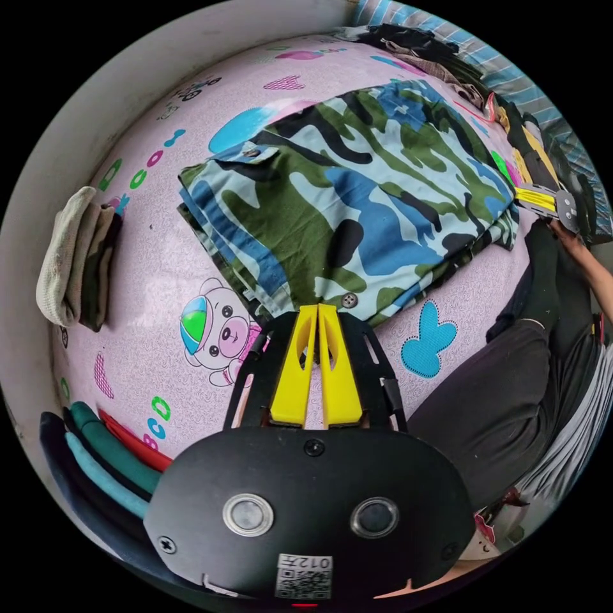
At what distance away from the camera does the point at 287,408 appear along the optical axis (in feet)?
0.210

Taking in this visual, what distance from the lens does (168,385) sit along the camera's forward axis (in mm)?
212

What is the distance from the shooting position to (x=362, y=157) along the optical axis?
0.170 metres

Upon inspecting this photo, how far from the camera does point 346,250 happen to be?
0.182m

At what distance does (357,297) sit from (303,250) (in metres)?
0.075

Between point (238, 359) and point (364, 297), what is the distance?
0.167 m

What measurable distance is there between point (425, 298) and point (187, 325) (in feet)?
1.041

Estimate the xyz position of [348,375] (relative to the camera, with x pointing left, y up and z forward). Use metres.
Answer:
(-0.018, -0.029, 0.077)

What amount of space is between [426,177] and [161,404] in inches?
20.56

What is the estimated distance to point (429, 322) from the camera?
21.0cm

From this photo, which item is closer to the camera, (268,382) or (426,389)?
(268,382)

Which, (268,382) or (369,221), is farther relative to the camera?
(369,221)

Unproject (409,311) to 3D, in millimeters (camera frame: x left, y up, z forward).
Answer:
(-130, 0, 209)

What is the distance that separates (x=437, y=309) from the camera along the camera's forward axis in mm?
210

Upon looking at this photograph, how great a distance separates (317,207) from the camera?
6.50 inches

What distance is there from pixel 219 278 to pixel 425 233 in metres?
0.261

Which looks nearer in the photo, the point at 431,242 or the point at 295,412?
the point at 295,412

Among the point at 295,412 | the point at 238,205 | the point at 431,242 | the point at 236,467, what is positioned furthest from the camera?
the point at 431,242

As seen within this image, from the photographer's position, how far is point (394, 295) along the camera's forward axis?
184mm

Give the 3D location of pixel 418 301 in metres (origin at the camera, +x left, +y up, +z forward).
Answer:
(-0.143, 0.013, 0.207)

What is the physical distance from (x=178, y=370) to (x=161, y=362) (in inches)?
1.38

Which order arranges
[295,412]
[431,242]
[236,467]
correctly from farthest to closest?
[431,242], [295,412], [236,467]

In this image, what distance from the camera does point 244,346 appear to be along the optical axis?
0.209m
